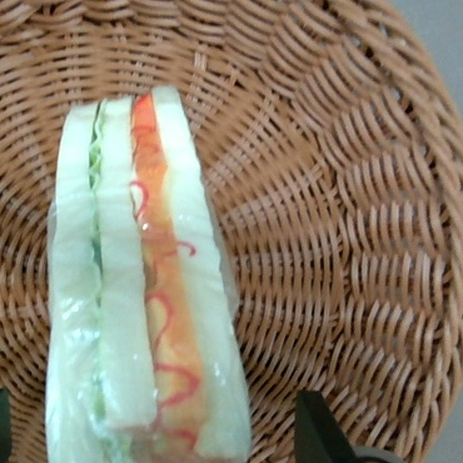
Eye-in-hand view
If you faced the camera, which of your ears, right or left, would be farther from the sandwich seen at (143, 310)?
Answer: Left
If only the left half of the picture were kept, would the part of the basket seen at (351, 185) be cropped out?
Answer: Yes
